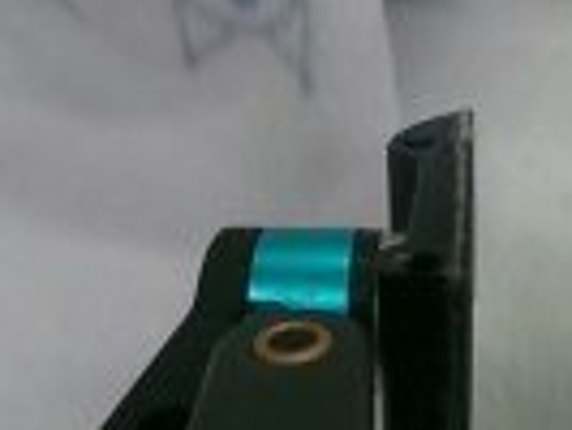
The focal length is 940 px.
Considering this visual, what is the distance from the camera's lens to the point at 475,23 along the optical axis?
16.3 centimetres

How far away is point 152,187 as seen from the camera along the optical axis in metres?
0.134

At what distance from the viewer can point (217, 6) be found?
4.94 inches

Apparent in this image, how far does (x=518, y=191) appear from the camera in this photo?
0.143 meters

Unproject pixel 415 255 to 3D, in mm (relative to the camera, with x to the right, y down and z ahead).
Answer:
(11, 3, 76)

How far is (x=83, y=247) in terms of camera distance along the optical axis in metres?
0.137

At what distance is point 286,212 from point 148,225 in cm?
2.0

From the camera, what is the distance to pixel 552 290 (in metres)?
0.133

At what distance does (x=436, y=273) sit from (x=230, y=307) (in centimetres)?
1.7

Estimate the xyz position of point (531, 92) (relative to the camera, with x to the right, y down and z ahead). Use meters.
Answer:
(0.041, -0.021, 0.152)

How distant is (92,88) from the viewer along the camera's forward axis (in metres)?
0.144

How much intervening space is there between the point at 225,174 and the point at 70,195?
0.026 metres

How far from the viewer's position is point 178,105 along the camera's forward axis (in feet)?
0.441

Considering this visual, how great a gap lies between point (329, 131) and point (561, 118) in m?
0.049

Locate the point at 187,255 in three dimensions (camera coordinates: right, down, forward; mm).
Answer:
(-12, 5, 126)

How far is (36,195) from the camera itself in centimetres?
14.6

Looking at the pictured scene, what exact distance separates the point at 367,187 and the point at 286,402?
57mm

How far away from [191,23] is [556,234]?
0.200 ft
